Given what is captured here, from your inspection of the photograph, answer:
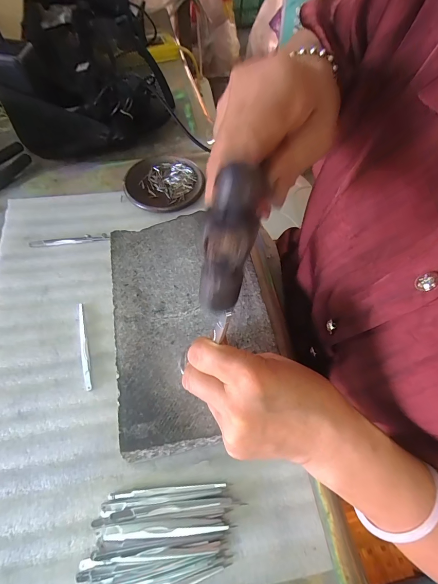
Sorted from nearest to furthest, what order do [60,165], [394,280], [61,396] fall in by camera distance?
[394,280] → [61,396] → [60,165]

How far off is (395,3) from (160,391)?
325mm

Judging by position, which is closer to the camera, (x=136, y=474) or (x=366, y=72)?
(x=366, y=72)

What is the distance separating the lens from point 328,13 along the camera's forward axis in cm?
28.3

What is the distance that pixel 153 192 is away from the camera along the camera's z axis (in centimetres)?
44.9

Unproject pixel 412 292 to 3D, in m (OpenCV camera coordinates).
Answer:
(0.129, 0.000, 0.199)

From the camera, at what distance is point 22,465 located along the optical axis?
28.2 centimetres

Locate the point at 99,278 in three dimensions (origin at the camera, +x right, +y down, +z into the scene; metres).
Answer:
(-0.149, -0.017, 0.382)

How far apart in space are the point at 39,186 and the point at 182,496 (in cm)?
44.6

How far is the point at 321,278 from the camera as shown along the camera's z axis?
0.274m

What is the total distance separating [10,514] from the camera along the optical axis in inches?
10.38

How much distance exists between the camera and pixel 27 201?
1.421ft

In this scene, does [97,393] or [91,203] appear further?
[91,203]

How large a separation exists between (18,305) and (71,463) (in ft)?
0.624

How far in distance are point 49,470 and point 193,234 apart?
272 mm

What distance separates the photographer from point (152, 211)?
1.380 feet

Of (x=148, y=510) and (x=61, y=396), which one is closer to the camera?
(x=148, y=510)

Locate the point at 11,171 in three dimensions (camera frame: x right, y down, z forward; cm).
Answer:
(-31.9, -18.5, 47.1)

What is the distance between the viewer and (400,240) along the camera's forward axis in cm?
21.4

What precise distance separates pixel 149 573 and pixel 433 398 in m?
0.256

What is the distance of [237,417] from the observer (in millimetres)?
174

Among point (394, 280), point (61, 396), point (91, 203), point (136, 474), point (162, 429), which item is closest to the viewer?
point (394, 280)

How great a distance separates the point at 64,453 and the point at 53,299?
0.171 metres
